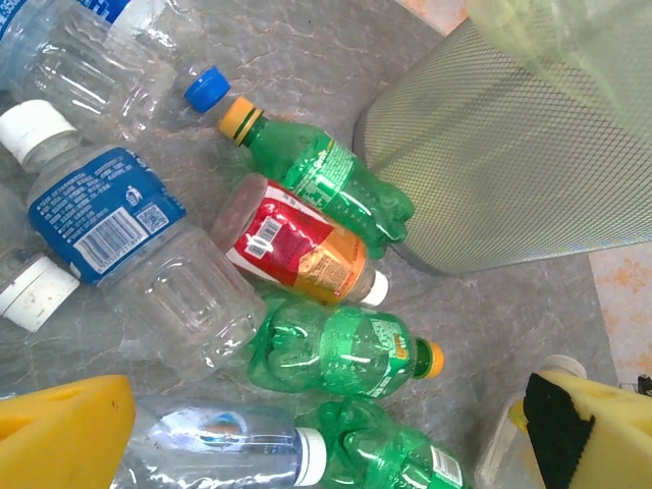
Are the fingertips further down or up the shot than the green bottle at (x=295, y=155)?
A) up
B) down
B
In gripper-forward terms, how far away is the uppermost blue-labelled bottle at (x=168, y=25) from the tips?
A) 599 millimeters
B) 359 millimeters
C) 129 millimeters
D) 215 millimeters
D
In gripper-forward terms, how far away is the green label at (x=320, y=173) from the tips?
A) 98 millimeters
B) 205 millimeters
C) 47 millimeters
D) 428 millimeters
B
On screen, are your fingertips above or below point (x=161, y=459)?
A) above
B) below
A
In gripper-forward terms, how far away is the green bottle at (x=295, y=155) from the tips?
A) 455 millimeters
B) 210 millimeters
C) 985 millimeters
B
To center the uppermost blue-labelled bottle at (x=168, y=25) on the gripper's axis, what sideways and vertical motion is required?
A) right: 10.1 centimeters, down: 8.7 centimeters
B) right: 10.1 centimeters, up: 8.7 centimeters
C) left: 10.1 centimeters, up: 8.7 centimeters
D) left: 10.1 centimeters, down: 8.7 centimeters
C
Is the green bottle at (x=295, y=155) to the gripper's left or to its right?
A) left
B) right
A
